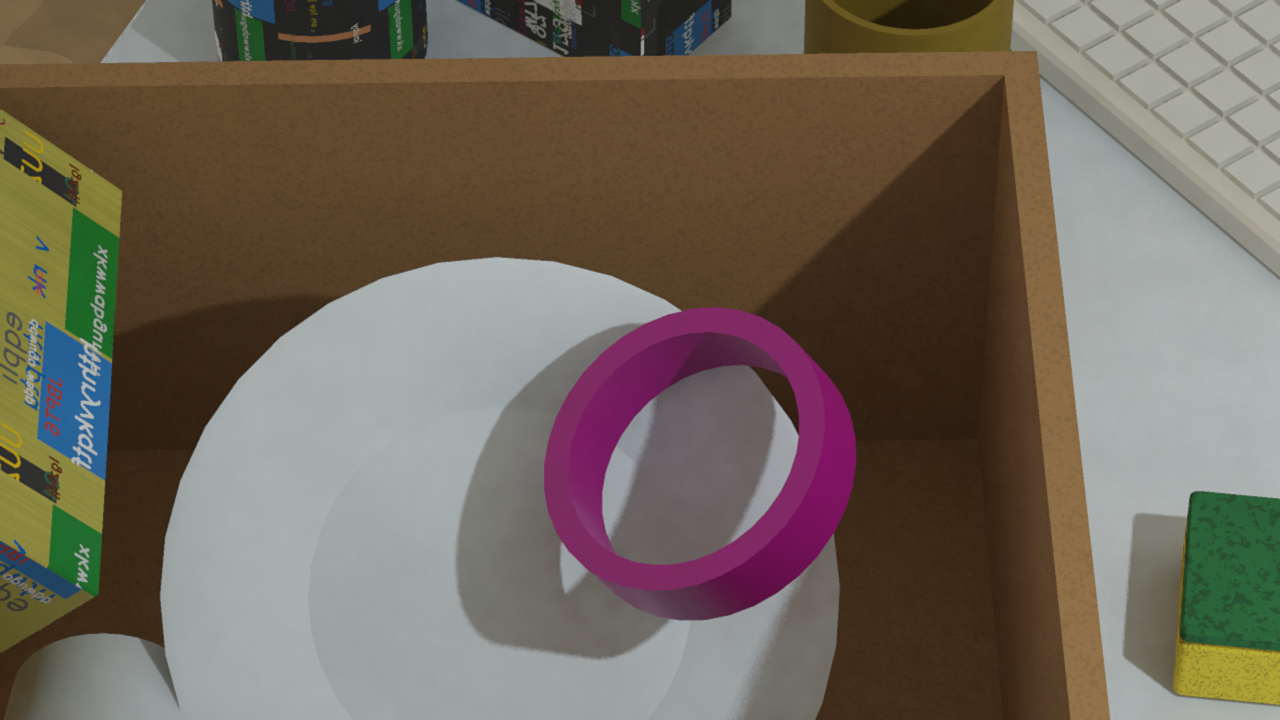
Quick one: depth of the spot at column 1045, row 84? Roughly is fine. Around 5ft
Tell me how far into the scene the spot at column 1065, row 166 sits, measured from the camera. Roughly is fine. Around 5ft
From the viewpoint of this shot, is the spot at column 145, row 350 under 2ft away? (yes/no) No
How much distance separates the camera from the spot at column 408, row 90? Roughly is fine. Around 5ft
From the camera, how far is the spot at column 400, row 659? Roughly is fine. Around 5ft
